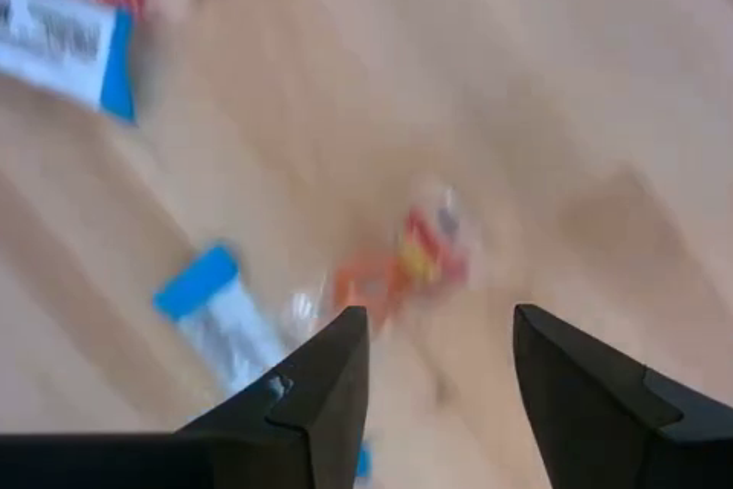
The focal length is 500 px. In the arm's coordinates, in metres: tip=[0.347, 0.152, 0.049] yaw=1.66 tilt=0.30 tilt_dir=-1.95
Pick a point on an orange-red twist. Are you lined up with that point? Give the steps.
Orange-red twist: pixel (408, 269)
Going straight down, the gripper lands at: (482, 269)
Error right in the picture ≈ -0.024 m
Error up in the picture ≈ -0.001 m
Picture right, in the arm's axes = (cos(yaw), sin(yaw)) = (cos(1.66), sin(1.66)) = (-0.089, 0.996)
Picture up, in the arm's axes = (-sin(yaw), cos(yaw)) = (-0.996, -0.089)
Move = error right * picture right + error up * picture up = -0.024 * (-0.089, 0.996) + (-0.001) * (-0.996, -0.089) = (0.003, -0.024) m
Goal = tip + move = (0.347, 0.152) + (0.003, -0.024) = (0.350, 0.128) m
Distance to move = sqrt(0.003^2 + (-0.024)^2) = 0.024 m
Lined up (within 0.02 m)? 0.024 >= 0.02, so no
